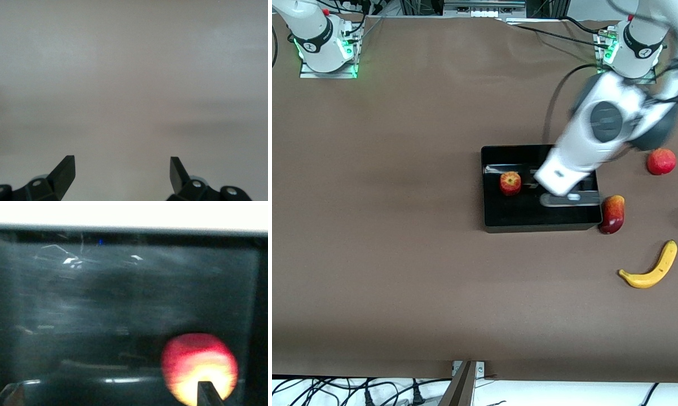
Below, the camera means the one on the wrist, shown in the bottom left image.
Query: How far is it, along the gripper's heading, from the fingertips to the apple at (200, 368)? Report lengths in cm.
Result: roughly 12.2 cm
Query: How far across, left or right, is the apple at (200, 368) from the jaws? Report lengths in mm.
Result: right 79 mm
